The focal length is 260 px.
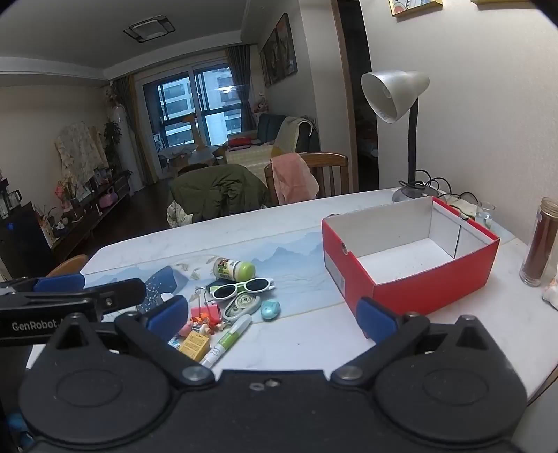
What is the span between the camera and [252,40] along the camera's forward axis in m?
3.48

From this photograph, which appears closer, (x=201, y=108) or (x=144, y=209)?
(x=144, y=209)

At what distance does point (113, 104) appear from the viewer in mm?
3707

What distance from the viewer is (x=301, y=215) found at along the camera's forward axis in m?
0.76

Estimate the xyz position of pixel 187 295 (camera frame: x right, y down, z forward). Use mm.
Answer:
(-179, 119, 515)

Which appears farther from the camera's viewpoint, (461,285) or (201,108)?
(201,108)

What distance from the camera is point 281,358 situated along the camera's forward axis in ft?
1.17

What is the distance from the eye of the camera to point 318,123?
2074 mm

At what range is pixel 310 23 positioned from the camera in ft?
5.39

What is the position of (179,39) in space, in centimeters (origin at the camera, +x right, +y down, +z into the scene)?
(-156.3, -330.1, 316.1)

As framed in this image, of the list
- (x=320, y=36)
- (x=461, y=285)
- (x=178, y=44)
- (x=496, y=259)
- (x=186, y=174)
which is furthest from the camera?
(x=178, y=44)

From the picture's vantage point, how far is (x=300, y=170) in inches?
52.16

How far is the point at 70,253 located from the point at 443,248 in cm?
330.5

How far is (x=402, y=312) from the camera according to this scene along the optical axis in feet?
1.12

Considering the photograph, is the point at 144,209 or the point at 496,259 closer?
the point at 496,259

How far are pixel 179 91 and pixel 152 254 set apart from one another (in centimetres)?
477.1

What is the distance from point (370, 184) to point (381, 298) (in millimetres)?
2924

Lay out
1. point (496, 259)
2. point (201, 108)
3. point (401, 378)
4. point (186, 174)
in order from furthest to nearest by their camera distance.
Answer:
1. point (201, 108)
2. point (186, 174)
3. point (496, 259)
4. point (401, 378)

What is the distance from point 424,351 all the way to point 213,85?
523.4 cm

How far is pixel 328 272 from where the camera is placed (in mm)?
514

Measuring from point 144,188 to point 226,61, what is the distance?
2869mm

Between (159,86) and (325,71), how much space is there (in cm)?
377.7

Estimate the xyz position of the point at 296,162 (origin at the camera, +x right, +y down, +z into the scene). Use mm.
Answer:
(118, -393, 1306)
